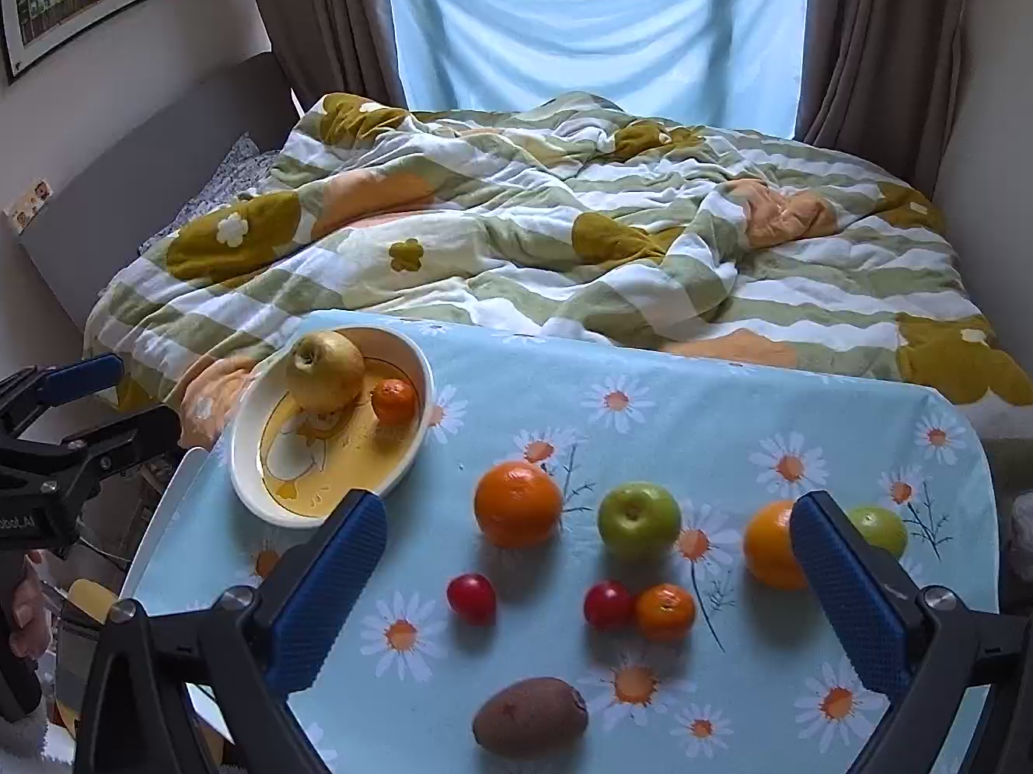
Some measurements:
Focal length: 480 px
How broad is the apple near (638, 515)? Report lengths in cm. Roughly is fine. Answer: 5 centimeters
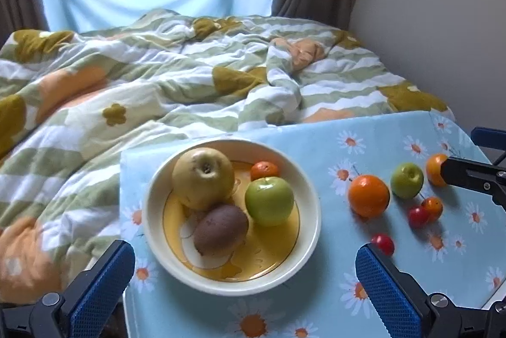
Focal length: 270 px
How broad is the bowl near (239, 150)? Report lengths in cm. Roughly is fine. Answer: 19 centimeters
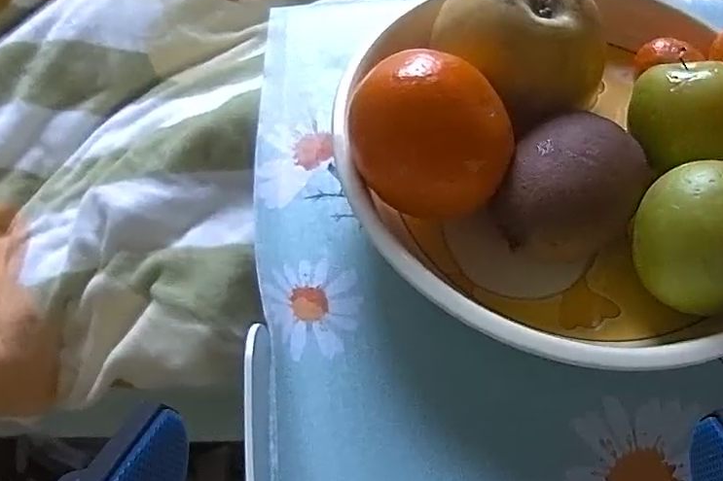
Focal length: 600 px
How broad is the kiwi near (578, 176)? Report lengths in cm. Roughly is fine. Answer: 5 centimeters
